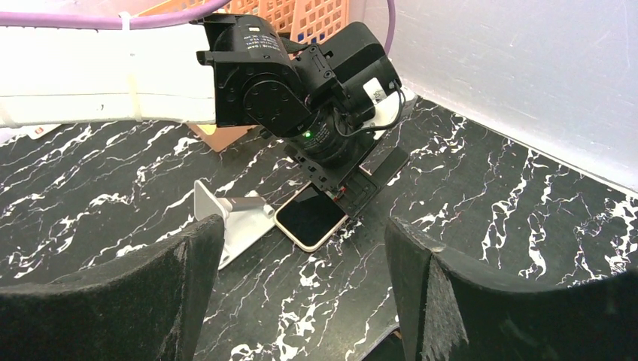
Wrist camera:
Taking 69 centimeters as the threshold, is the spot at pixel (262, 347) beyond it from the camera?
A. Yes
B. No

B

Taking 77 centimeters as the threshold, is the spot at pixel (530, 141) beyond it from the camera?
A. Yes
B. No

B

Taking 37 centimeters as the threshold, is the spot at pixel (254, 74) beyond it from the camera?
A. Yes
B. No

B

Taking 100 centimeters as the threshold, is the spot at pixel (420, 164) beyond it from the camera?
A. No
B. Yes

A

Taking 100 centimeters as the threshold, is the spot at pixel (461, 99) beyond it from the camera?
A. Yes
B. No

B

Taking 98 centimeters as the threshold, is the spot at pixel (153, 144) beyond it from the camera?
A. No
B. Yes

A

